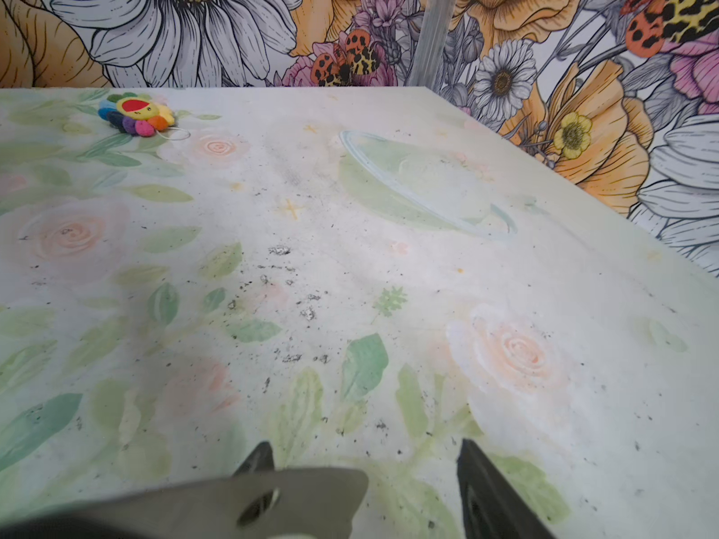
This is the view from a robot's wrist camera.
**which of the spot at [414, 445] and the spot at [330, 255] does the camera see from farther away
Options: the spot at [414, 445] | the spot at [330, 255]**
the spot at [330, 255]

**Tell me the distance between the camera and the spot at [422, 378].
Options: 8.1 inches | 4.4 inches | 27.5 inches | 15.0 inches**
8.1 inches

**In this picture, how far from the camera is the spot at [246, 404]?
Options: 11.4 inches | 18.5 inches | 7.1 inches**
7.1 inches

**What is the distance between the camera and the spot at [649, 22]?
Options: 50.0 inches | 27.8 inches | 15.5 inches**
15.5 inches

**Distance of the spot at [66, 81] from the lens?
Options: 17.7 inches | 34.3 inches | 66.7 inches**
17.7 inches

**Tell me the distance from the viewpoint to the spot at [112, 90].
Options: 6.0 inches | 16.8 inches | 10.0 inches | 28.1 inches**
16.8 inches

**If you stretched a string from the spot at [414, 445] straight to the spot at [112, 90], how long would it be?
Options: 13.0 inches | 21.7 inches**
21.7 inches

